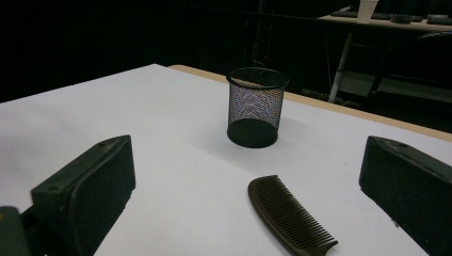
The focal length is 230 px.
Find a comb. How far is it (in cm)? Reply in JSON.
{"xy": [306, 240], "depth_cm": 21.3}
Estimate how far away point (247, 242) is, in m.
0.22
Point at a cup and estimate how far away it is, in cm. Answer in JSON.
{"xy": [265, 88], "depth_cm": 29.9}
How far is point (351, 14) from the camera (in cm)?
129.7
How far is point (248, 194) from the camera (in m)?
0.27
